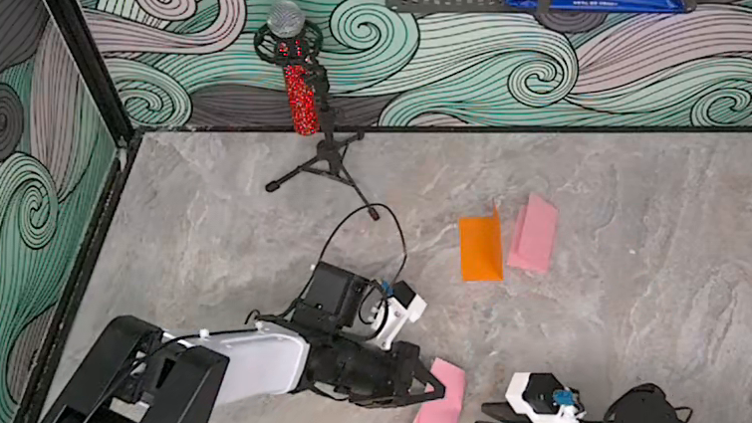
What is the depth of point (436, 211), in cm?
112.8
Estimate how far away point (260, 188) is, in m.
1.16
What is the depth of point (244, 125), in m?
1.28
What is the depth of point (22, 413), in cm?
96.8
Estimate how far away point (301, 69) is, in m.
1.01
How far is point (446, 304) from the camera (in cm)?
102.2
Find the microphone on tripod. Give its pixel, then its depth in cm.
(288, 39), 100.3 cm
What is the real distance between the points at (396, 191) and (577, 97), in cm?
35.4
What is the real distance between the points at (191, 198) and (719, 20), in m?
0.87
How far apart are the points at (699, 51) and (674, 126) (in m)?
0.16
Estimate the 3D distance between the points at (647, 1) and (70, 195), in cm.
88.8
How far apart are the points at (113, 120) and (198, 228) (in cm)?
27.8
